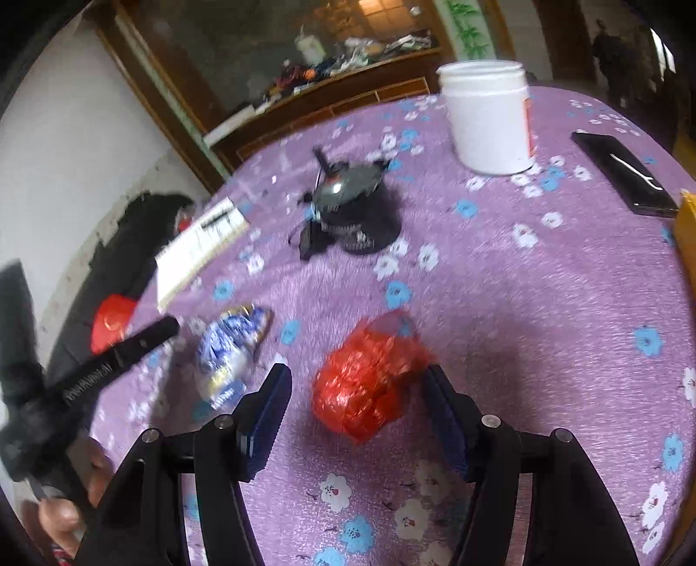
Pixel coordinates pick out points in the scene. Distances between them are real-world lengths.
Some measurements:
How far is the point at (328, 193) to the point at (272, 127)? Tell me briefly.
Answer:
It's about 44.2 inches.
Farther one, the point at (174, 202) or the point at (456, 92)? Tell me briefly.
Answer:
The point at (174, 202) is the more distant one.
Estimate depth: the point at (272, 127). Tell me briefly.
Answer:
It's roughly 39.0 inches from the lens.
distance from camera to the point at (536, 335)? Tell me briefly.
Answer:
About 4.7 inches from the camera.
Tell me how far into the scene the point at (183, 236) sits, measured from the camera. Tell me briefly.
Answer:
Approximately 16.9 inches.
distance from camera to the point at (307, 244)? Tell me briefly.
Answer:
8.8 inches.
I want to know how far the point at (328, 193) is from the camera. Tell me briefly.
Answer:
7.3 inches or so.
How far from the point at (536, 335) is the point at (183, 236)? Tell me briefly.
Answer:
That's roughly 21.4 inches.
